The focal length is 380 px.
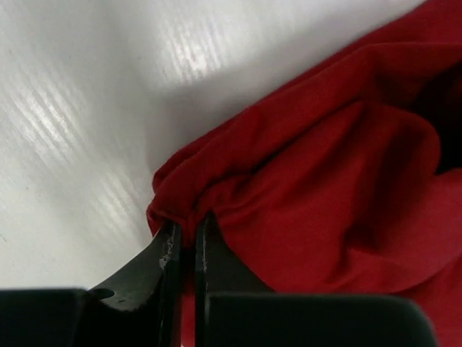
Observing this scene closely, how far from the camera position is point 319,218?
0.586 ft

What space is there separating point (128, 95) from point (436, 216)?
137 mm

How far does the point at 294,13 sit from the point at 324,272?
126mm

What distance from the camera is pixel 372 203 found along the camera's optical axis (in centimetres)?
17.9

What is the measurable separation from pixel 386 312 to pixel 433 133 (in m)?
0.139

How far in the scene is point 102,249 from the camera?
186 mm

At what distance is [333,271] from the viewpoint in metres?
0.199

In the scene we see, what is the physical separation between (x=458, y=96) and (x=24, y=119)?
0.570 ft

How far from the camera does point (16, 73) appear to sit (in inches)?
5.27

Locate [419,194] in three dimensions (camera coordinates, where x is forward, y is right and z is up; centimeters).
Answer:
(15.8, 7.6, -0.9)

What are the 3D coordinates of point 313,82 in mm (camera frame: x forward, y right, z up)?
(153, 33, 36)

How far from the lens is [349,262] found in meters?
0.195

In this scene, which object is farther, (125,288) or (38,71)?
(38,71)

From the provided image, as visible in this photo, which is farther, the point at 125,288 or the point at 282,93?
the point at 282,93

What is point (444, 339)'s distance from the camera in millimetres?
253

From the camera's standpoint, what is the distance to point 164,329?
0.060 metres

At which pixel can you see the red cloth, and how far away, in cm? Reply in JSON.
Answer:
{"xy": [320, 186], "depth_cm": 17.0}

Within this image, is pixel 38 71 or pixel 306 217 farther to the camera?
pixel 306 217
